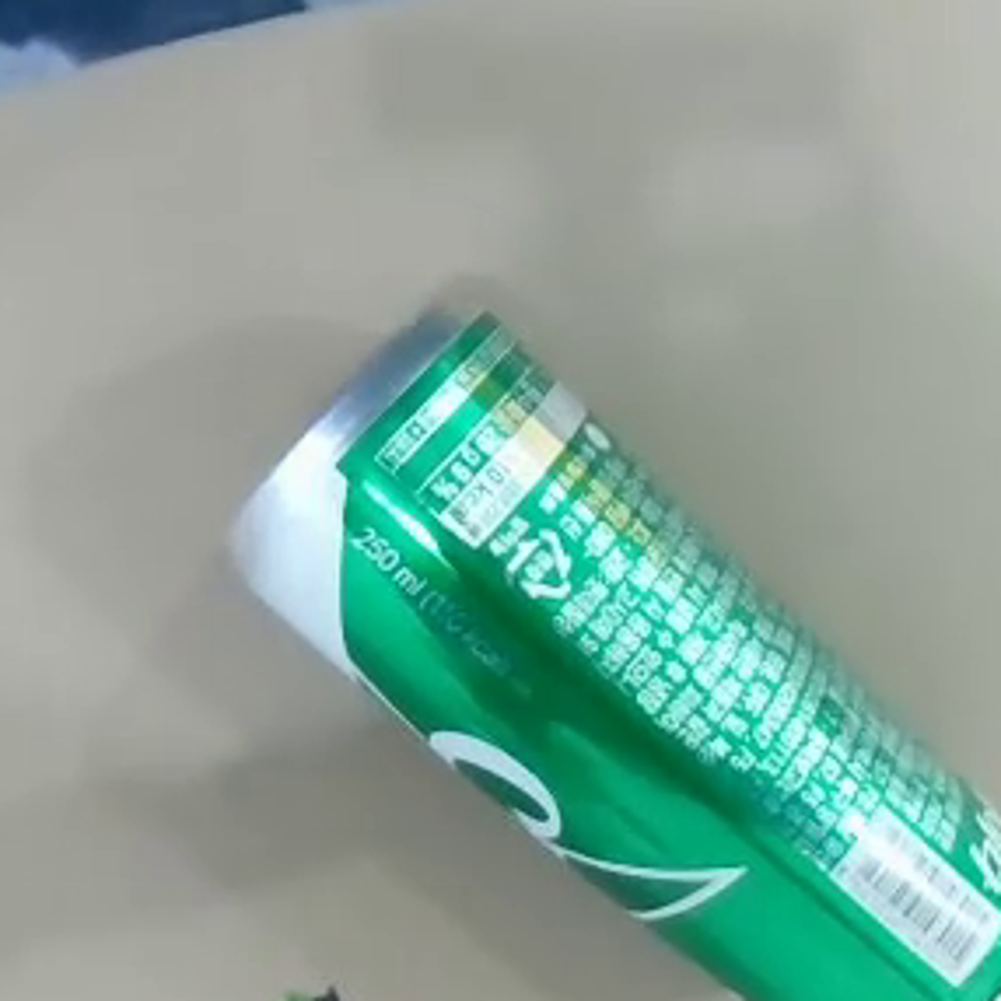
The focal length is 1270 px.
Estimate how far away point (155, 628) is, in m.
0.195
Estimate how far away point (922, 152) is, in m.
0.207
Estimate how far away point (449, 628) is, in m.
0.163
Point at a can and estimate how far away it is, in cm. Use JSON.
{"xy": [456, 537], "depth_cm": 15.9}
